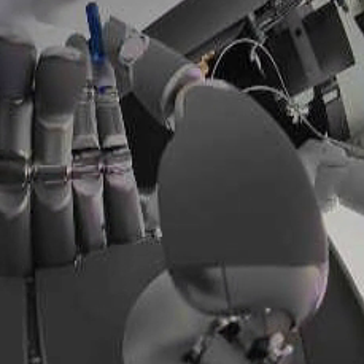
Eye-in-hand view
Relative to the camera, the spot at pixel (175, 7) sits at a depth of 227 millimetres.
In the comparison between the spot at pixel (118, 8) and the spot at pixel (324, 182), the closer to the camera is the spot at pixel (118, 8).
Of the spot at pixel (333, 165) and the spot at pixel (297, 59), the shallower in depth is the spot at pixel (333, 165).
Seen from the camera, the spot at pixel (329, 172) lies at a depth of 391 millimetres.
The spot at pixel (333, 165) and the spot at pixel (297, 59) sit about 872 millimetres from each other.
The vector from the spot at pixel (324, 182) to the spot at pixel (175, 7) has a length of 390 millimetres.
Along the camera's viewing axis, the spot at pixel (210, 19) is 377 millimetres out.
